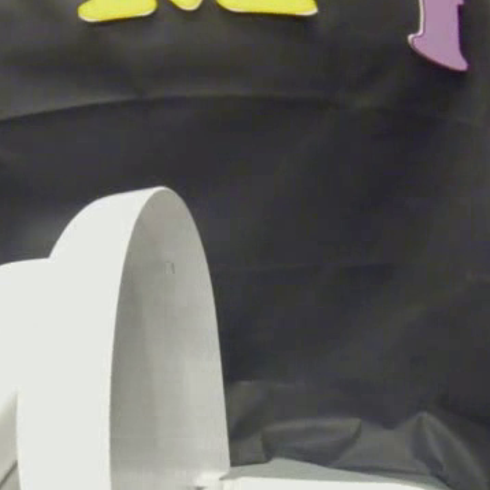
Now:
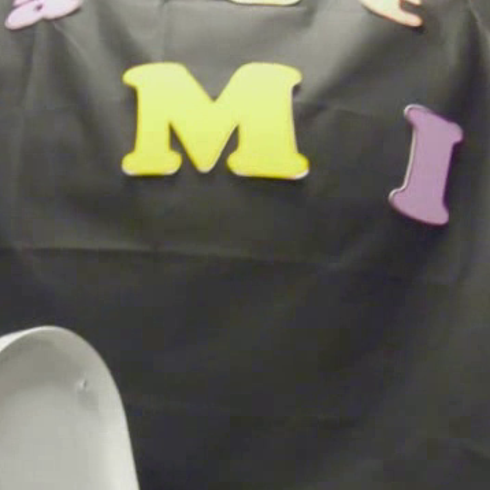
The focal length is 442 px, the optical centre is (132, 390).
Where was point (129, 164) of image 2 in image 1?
[88, 13]
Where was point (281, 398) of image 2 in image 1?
[315, 251]
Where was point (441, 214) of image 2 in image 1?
[460, 61]
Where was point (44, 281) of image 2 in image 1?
[2, 157]
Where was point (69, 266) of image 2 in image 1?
[28, 134]
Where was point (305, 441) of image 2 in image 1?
[347, 297]
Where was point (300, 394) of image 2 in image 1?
[335, 245]
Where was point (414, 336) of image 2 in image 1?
[450, 178]
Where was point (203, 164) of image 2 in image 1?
[186, 3]
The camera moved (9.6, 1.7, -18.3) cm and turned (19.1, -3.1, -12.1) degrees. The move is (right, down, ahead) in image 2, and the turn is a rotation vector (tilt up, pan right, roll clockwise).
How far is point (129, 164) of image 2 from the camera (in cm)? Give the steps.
In image 1: (88, 13)
Lens distortion: too large to triangulate
Depth by eye ≈ 88.1 cm
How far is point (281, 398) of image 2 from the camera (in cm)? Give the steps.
In image 1: (315, 251)
Lens distortion: too large to triangulate
Depth by eye ≈ 102.6 cm
